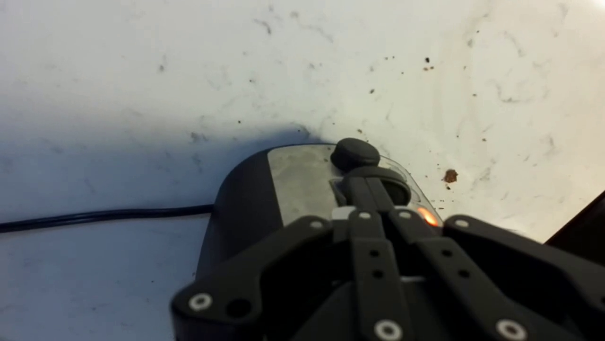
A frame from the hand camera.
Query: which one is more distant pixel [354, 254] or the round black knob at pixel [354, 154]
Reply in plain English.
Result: The round black knob at pixel [354, 154] is more distant.
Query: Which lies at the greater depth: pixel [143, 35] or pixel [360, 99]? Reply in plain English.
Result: Pixel [360, 99].
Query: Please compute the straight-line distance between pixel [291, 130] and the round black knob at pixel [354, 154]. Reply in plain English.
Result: Around 5.4 cm, point to point.
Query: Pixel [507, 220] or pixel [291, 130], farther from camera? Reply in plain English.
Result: Probably pixel [507, 220].
